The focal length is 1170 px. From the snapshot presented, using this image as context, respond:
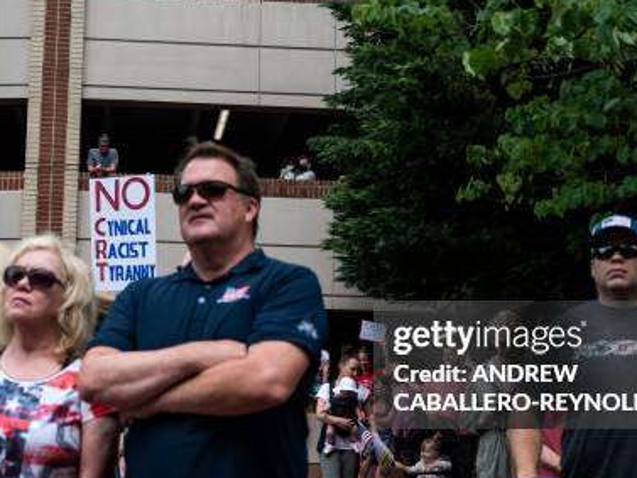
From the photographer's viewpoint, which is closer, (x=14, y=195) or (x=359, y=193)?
(x=359, y=193)

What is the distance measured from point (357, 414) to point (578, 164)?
8136mm

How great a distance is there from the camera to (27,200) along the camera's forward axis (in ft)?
76.3

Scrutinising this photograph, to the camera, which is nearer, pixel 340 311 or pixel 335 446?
pixel 335 446

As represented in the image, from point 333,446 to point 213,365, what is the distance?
10.6 meters

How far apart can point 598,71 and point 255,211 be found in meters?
4.28

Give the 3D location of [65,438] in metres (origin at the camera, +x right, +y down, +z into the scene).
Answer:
(-0.80, 0.63, 3.67)

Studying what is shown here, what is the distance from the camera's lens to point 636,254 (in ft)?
14.6

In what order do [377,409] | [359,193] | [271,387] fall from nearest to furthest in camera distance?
[271,387] → [359,193] → [377,409]

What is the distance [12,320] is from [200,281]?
71 centimetres

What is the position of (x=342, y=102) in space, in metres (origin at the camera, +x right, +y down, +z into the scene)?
(0.39, -2.28, 19.48)

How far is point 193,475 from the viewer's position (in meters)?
3.26

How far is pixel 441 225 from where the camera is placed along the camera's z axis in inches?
551

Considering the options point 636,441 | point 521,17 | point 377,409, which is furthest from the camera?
point 377,409

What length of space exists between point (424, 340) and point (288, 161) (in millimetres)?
8173

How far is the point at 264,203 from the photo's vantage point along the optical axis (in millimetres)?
23843

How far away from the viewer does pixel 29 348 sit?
155 inches

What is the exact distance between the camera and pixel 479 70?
691cm

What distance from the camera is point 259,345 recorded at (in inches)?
135

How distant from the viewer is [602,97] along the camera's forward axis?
740 centimetres

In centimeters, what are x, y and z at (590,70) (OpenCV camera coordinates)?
(192, -120, 834)

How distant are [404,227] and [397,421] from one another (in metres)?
4.24
